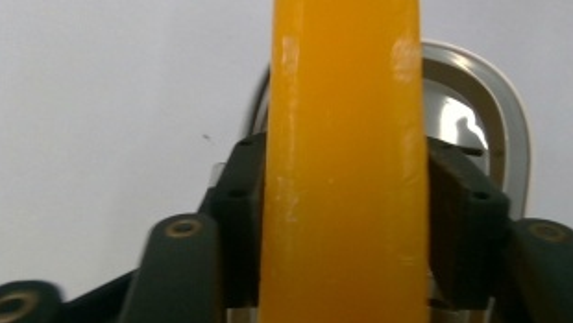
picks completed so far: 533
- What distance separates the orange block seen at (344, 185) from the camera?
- The estimated depth of the orange block seen at (344, 185) from the camera is 76 mm.
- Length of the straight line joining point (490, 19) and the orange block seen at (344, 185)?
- From point (490, 19) to the orange block seen at (344, 185) it is 146 mm.
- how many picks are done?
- 533 picks
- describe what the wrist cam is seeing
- A close-up of a smooth orange bar-shaped object between dark gripper fingers, with a shiny metal dish behind it on a pale surface.
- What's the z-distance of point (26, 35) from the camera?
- Relative to the camera, point (26, 35) sits at a depth of 195 mm.
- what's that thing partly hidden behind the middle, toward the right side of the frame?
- It's a shiny silver metal dish or tray with a rounded rim.
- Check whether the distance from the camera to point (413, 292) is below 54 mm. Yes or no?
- No.
